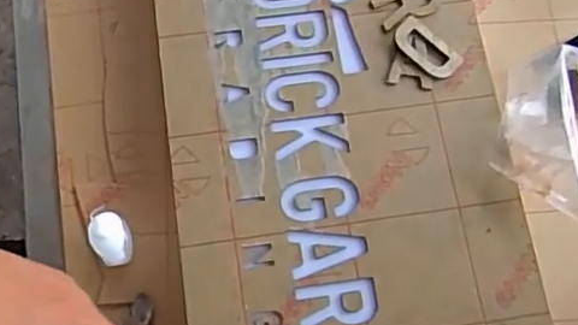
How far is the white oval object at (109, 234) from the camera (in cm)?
61.7
